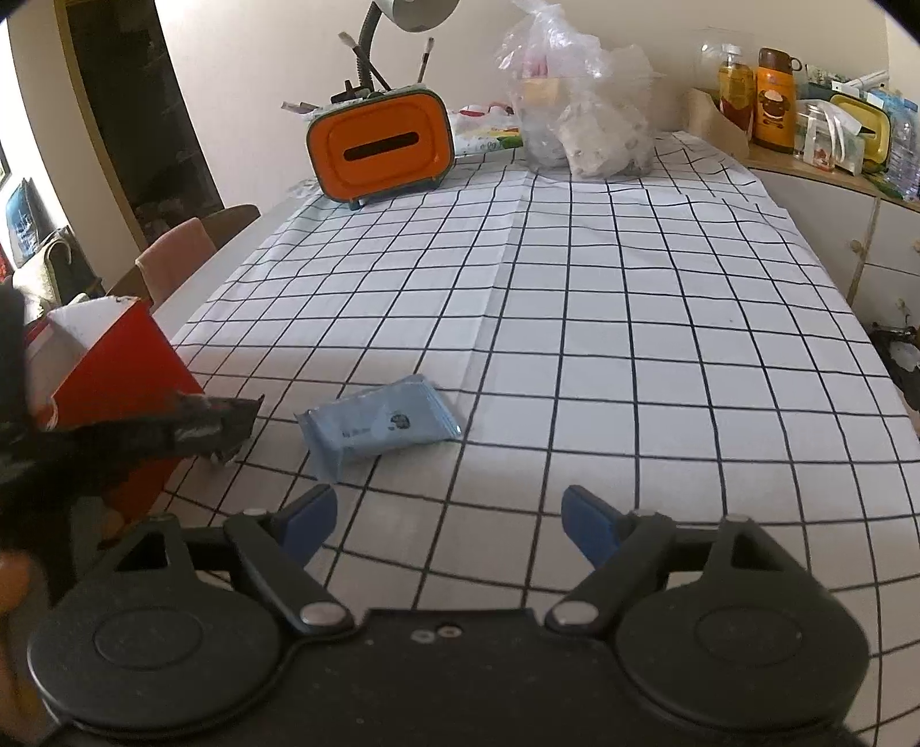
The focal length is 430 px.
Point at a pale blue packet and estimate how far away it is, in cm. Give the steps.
Location: (382, 427)
Edge pixels: (308, 450), (446, 403)
Size in the image = sqrt((446 - 308)^2 + (450 - 403)^2) = 146 px
True size: about 8.4 cm
Distance from the camera = focal length * true size / size in the image = 430 * 8.4 / 146 = 24.7 cm
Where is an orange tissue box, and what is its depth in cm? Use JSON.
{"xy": [379, 149], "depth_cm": 49.1}
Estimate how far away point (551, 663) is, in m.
0.047
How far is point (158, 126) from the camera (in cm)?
206.9
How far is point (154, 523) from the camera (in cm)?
7.3
